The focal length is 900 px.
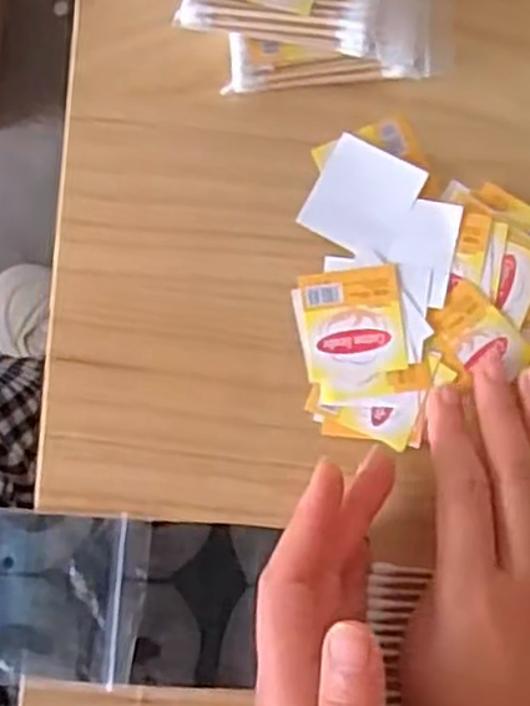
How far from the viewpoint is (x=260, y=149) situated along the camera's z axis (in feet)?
1.21

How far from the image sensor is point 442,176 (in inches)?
14.56

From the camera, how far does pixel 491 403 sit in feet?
1.10

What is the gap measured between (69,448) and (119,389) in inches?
1.16

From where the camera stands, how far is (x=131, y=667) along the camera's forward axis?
0.34 meters

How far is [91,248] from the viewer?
0.36m

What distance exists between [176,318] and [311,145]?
0.295ft

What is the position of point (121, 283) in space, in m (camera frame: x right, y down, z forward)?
(-0.056, -0.027, 0.358)

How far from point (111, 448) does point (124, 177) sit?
0.11 metres

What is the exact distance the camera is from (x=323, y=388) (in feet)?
1.17

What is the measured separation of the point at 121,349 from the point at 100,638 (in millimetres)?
110

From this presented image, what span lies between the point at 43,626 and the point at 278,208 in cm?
18.7

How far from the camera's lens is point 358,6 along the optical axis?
341 mm

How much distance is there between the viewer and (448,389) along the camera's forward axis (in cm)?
34.4

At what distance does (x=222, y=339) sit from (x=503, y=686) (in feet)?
0.54

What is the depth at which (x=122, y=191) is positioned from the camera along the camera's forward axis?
36.3 centimetres

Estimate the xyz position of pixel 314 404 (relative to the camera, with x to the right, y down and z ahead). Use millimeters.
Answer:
(20, 21, 354)

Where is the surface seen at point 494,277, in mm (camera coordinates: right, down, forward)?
(93, -30, 360)
